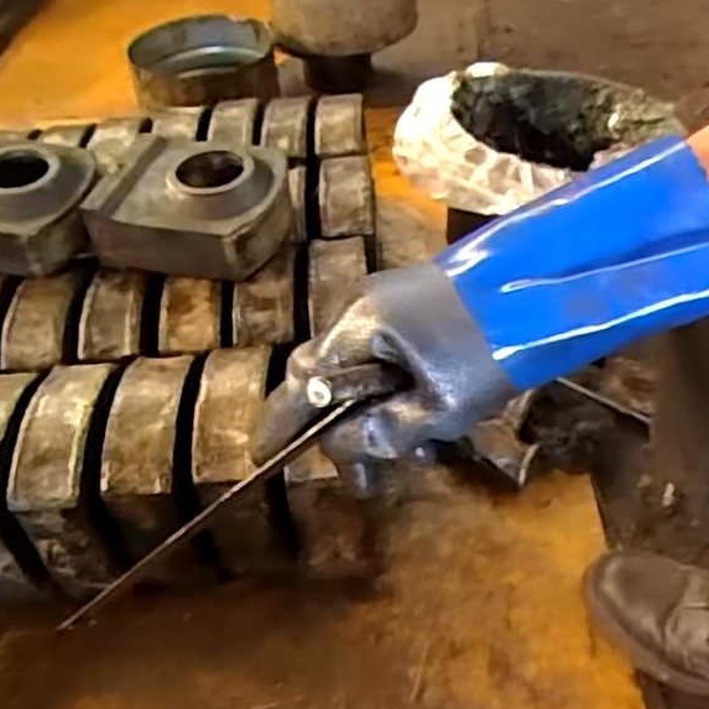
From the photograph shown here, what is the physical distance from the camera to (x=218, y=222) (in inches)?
29.76

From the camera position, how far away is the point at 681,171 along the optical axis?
313 mm

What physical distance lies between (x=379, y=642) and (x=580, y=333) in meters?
0.483

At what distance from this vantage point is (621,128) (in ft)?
3.624

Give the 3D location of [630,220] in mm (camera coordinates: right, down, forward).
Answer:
(113, -55, 313)

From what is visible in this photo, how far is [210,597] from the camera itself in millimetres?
733

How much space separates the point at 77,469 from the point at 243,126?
2.071 ft

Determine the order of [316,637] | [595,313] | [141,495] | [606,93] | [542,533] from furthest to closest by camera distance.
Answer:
[606,93], [542,533], [316,637], [141,495], [595,313]

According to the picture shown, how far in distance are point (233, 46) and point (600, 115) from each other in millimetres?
799

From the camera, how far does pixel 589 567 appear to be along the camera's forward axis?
29.07 inches

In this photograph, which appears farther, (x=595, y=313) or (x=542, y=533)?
(x=542, y=533)

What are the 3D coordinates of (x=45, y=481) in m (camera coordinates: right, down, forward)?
(-0.255, 0.105, 0.629)

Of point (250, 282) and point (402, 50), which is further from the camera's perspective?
point (402, 50)

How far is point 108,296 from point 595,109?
2.508 ft

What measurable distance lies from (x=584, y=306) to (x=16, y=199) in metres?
0.685

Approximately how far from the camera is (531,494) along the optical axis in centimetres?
80.9

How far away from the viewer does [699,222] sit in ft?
0.995

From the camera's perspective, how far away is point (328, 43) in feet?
4.707

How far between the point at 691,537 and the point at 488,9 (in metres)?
1.562

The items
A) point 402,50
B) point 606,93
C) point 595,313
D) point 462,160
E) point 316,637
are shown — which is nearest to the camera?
point 595,313

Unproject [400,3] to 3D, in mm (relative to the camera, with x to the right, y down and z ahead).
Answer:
(86, -659, 1435)

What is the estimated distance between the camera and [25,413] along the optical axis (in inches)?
26.08

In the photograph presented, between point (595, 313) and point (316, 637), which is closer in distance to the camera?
point (595, 313)
